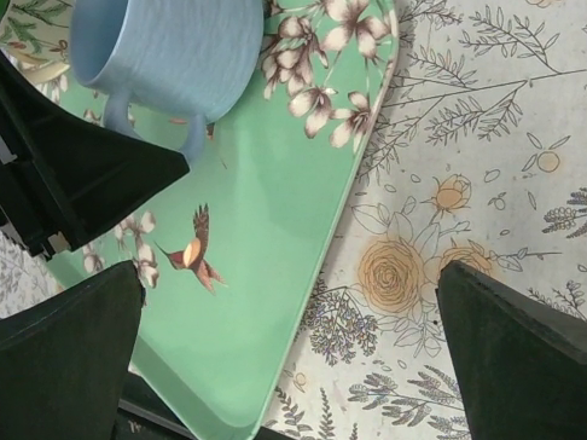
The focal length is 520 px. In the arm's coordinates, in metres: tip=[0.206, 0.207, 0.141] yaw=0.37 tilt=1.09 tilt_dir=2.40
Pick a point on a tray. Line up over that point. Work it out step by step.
Tray: pixel (242, 221)
Spot straight below the gripper: (474, 255)
Gap right in the picture ≈ -0.154 m
Gap up in the picture ≈ 0.018 m
Picture right, in the arm's axes = (cos(yaw), sin(yaw)) = (cos(0.37), sin(0.37)) = (0.932, 0.362)
Picture up, in the arm's axes = (-sin(yaw), cos(yaw)) = (-0.362, 0.932)
Move = gap right × picture right + gap up × picture up = -0.154 × (0.932, 0.362) + 0.018 × (-0.362, 0.932) = (-0.150, -0.039) m
Goal = tip + move = (0.206, 0.207) + (-0.150, -0.039) = (0.056, 0.168) m
Length of the move = √((-0.150)² + (-0.039)²) = 0.155 m
Lined up already (within 0.02 m)? 0.155 ≥ 0.02, so no
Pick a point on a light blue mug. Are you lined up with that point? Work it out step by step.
Light blue mug: pixel (167, 22)
Spot straight below the gripper: (474, 255)
Gap right in the picture ≈ -0.139 m
Gap up in the picture ≈ 0.128 m
Picture right, in the arm's axes = (cos(yaw), sin(yaw)) = (cos(0.37), sin(0.37)) = (0.932, 0.362)
Picture up, in the arm's axes = (-sin(yaw), cos(yaw)) = (-0.362, 0.932)
Move = gap right × picture right + gap up × picture up = -0.139 × (0.932, 0.362) + 0.128 × (-0.362, 0.932) = (-0.176, 0.069) m
Goal = tip + move = (0.206, 0.207) + (-0.176, 0.069) = (0.030, 0.276) m
Length of the move = √((-0.176)² + 0.069²) = 0.189 m
Lined up (within 0.02 m)? 0.189 ≥ 0.02, so no
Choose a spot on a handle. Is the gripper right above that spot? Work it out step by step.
Handle: pixel (117, 105)
Spot straight below the gripper: (474, 255)
Gap right in the picture ≈ -0.173 m
Gap up in the picture ≈ 0.084 m
Picture right, in the arm's axes = (cos(yaw), sin(yaw)) = (cos(0.37), sin(0.37)) = (0.932, 0.362)
Picture up, in the arm's axes = (-sin(yaw), cos(yaw)) = (-0.362, 0.932)
Move = gap right × picture right + gap up × picture up = -0.173 × (0.932, 0.362) + 0.084 × (-0.362, 0.932) = (-0.192, 0.016) m
Goal = tip + move = (0.206, 0.207) + (-0.192, 0.016) = (0.014, 0.223) m
Length of the move = √((-0.192)² + 0.016²) = 0.193 m
Lined up (within 0.02 m)? 0.193 ≥ 0.02, so no
